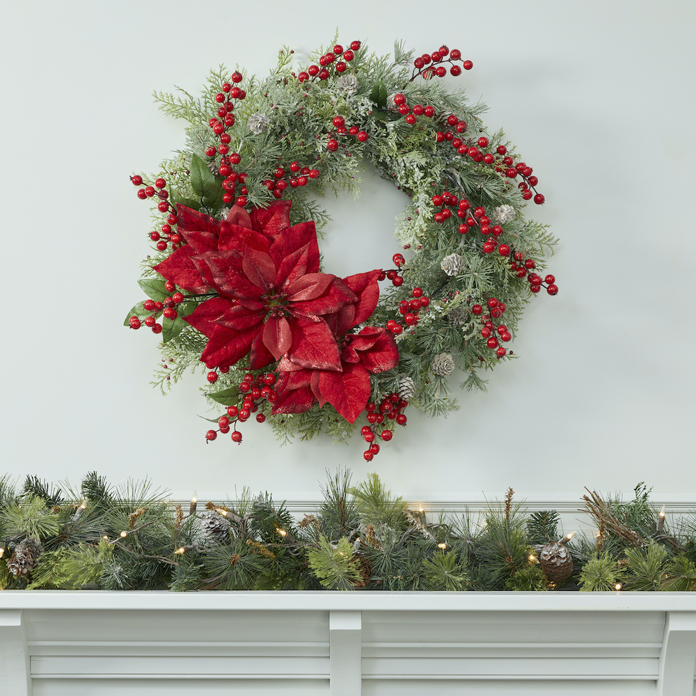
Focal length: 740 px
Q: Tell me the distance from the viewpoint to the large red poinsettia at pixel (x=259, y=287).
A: Approximately 103.2 cm.
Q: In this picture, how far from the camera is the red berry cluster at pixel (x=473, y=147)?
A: Around 108.3 cm.
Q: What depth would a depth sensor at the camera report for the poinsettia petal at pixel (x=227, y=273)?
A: Roughly 101.9 cm.
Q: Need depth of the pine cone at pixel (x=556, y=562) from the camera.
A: Roughly 98.5 cm from the viewpoint.
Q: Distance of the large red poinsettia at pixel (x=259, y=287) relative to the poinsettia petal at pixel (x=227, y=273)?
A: My estimate is 4.8 cm.
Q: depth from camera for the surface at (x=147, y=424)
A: Around 117.3 cm.
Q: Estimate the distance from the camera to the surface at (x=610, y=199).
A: Approximately 118.1 cm.
